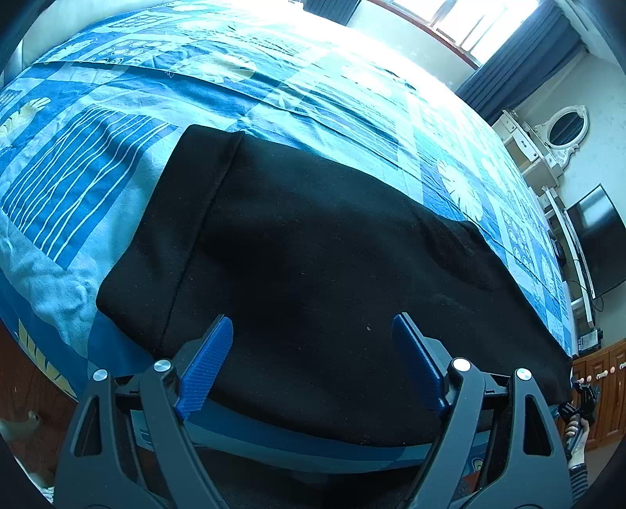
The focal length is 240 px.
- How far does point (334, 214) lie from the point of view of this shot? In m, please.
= 0.153
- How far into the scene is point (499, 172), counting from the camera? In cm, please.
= 56.7
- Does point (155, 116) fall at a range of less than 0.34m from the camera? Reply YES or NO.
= YES
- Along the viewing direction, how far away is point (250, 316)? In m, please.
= 0.115
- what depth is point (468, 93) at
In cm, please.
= 194.4
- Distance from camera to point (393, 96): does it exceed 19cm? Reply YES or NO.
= YES
